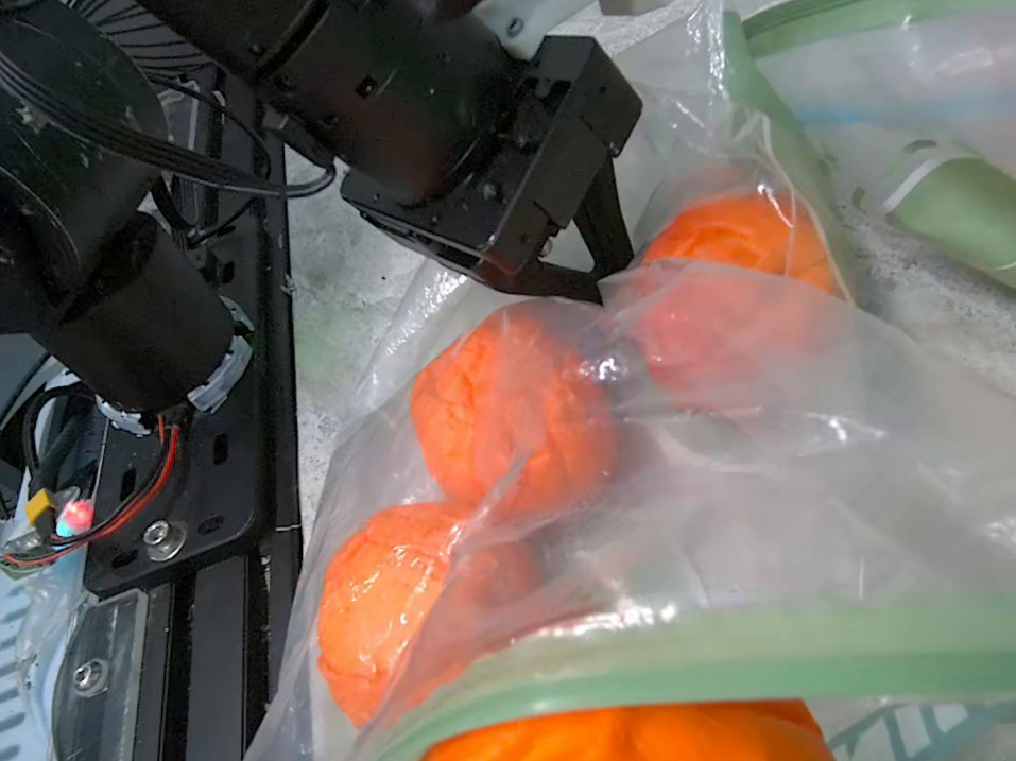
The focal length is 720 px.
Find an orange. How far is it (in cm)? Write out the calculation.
Pixel: (517, 431)
Opposite edges: (435, 479), (585, 372)
Size in the image = sqrt((585 - 435)^2 + (479 - 372)^2) = 184 px
Physical size ≈ 5.2 cm
Depth = focal length * physical size / size in the image = 720 * 5.2 / 184 = 20.3 cm
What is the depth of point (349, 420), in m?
0.295
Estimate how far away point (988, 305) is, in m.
0.267
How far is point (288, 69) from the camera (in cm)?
17.8
